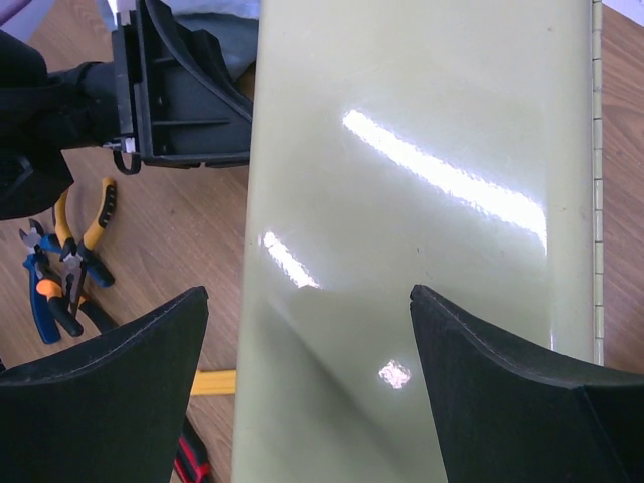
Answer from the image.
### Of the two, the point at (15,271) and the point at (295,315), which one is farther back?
the point at (15,271)

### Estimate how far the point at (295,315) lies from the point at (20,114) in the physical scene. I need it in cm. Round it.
23 cm

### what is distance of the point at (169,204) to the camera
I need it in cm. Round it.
43 cm

